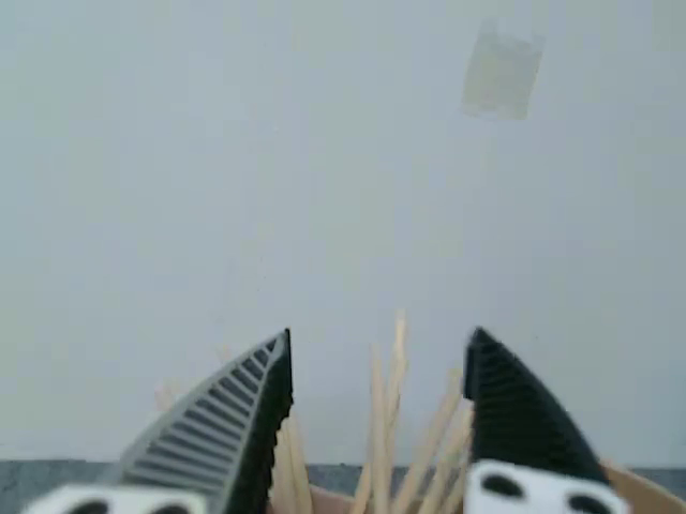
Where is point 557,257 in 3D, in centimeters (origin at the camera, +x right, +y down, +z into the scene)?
(18.3, 0.0, 41.4)

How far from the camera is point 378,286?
0.398 metres

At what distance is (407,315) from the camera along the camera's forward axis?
0.410 m

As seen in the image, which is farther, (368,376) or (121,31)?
(368,376)

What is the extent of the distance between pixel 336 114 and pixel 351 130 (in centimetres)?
1.6

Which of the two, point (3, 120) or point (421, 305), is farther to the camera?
point (421, 305)

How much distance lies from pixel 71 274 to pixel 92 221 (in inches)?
1.71

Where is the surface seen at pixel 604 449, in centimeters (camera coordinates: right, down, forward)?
(26.0, 19.1, 48.4)

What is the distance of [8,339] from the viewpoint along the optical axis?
0.356 m

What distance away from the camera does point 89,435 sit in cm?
39.1

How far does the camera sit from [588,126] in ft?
1.262

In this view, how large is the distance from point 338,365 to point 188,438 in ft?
1.107

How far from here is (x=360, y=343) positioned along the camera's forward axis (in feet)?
1.351

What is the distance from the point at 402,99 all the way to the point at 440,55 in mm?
40

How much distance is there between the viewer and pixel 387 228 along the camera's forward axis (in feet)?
1.263

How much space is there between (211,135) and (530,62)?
24.1 centimetres

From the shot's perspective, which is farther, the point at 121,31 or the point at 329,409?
the point at 329,409

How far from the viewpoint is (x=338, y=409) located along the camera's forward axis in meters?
0.430

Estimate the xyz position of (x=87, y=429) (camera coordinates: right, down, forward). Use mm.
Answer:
(-204, 138, 389)

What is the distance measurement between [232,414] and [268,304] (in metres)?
0.299

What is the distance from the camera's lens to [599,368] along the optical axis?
45.4cm
